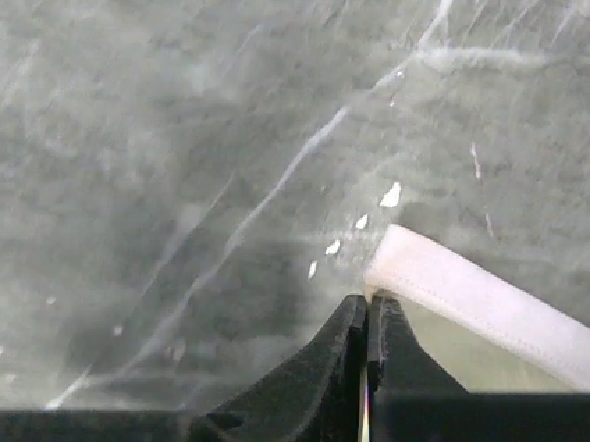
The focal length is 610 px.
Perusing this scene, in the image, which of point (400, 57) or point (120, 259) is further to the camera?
point (120, 259)

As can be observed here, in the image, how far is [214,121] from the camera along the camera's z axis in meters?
0.160

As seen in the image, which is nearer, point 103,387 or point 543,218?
point 543,218

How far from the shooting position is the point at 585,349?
14.3 centimetres

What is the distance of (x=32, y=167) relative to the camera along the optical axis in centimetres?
18.4

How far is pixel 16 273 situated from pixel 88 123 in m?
0.058

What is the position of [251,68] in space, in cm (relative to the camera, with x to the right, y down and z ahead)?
(-1.0, -3.7, 15.2)

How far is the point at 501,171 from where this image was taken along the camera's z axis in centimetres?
13.8

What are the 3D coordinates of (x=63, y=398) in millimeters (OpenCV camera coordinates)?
(-74, 58, 210)

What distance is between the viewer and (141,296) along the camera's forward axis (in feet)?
0.609

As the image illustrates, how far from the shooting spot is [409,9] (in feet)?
0.441

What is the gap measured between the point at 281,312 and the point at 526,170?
77mm

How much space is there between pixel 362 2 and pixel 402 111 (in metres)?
0.026

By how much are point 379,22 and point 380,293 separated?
68 mm

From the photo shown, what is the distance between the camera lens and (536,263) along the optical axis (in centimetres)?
14.2

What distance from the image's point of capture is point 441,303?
153 millimetres

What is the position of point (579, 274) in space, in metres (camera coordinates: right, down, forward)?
(0.070, 0.013, 0.139)

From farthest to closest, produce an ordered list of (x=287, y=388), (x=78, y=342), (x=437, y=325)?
1. (x=78, y=342)
2. (x=437, y=325)
3. (x=287, y=388)

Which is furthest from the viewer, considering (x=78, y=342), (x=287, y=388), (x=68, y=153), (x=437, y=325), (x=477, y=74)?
(x=78, y=342)

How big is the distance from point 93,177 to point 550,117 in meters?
0.122

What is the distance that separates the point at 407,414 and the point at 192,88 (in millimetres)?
136

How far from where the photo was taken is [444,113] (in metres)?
0.139
